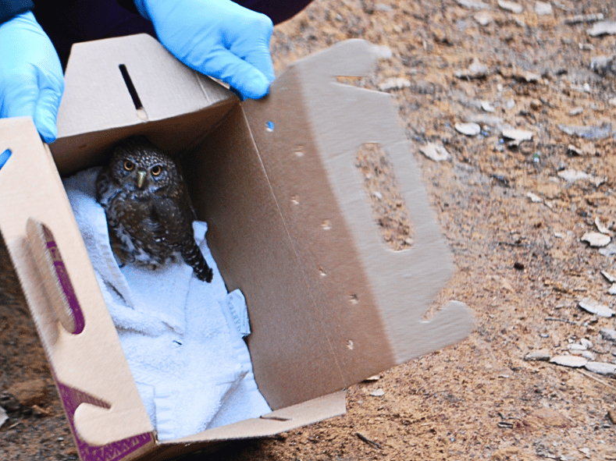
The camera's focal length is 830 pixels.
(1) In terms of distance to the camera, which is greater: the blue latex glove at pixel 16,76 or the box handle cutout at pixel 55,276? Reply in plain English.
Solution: It's the blue latex glove.
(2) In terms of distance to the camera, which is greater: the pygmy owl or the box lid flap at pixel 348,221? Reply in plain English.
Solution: It's the pygmy owl.
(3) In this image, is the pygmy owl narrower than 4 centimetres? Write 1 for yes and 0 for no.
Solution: 0
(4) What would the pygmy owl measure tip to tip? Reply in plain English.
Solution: Probably 16.3 centimetres.
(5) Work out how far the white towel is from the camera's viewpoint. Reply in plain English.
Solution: Maybe 80.8 centimetres.
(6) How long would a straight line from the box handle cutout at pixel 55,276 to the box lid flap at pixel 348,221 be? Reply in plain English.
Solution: The distance is about 24.7 centimetres.
